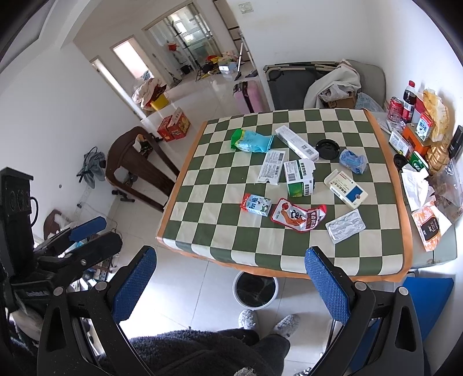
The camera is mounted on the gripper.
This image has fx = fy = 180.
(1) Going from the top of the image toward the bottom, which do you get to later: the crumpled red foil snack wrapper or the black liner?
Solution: the black liner
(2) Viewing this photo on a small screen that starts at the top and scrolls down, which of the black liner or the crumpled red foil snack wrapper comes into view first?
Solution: the crumpled red foil snack wrapper
